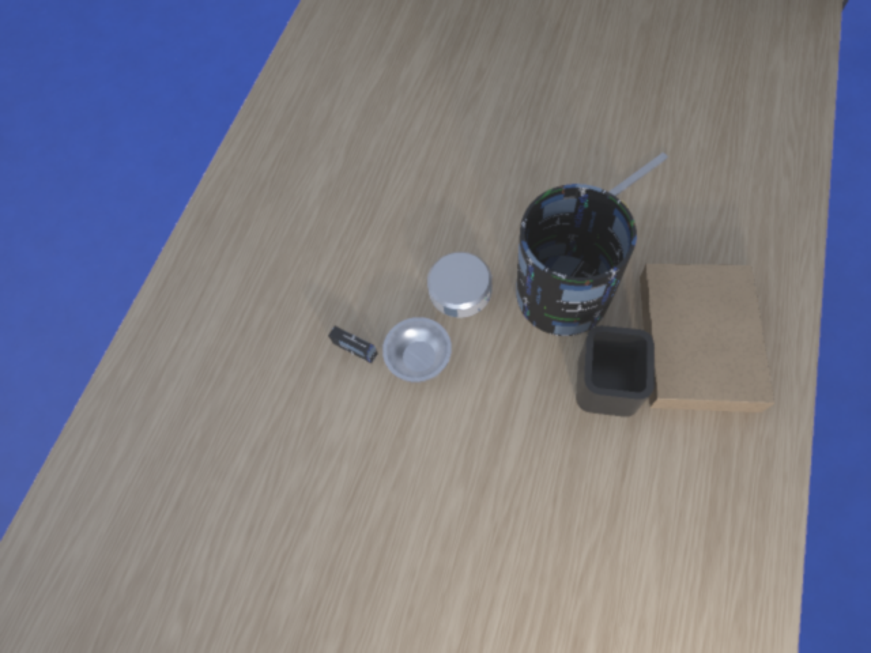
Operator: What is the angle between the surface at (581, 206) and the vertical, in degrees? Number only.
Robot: 0
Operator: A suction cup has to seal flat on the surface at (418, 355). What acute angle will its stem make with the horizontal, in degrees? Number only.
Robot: 90
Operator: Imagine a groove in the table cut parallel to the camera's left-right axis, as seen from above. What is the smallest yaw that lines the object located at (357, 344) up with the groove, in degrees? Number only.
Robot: 29
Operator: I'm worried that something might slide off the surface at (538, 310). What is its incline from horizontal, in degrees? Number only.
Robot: 89
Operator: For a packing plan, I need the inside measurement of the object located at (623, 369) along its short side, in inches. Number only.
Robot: 2.4
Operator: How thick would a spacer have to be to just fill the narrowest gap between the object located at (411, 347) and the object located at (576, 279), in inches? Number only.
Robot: 4.1
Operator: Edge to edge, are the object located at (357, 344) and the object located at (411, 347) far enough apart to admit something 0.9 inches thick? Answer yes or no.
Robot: no
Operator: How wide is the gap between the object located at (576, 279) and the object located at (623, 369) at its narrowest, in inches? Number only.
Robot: 0.8
